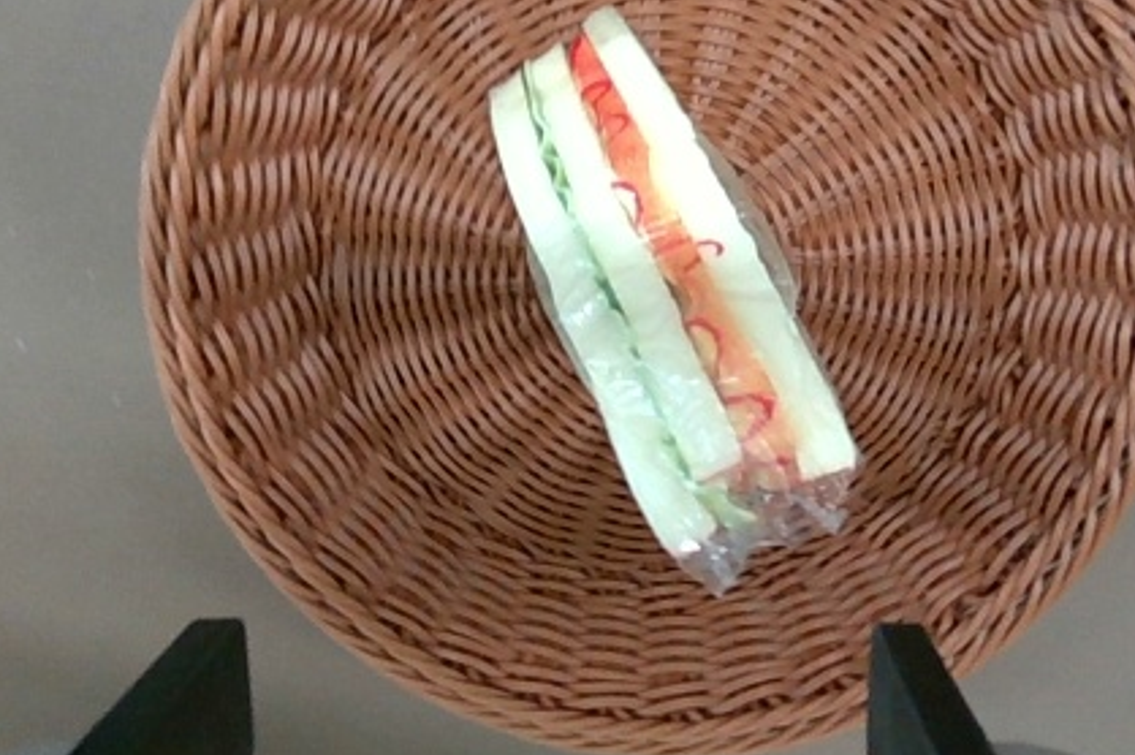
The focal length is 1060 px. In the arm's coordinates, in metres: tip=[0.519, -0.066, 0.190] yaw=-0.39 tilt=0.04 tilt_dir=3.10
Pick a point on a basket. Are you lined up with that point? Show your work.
Basket: at (889, 9)
Going straight down, the gripper lands at: (624, 358)
Offset right in the image ≈ 0.081 m
Offset up in the image ≈ 0.110 m
Image right, in the arm's axes = (cos(yaw), sin(yaw)) = (cos(-0.39), sin(-0.39)) = (0.925, -0.380)
Image up, in the arm's axes = (-sin(yaw), cos(yaw)) = (0.380, 0.925)
Move = offset right × image right + offset up × image up = 0.081 × (0.925, -0.380) + 0.110 × (0.380, 0.925) = (0.117, 0.071) m
New position = tip + move = (0.519, -0.066) + (0.117, 0.071) = (0.636, 0.005) m
Length of the move = √(0.117² + 0.071²) = 0.137 m
Lined up (within 0.02 m)? 0.137 ≥ 0.02, so no
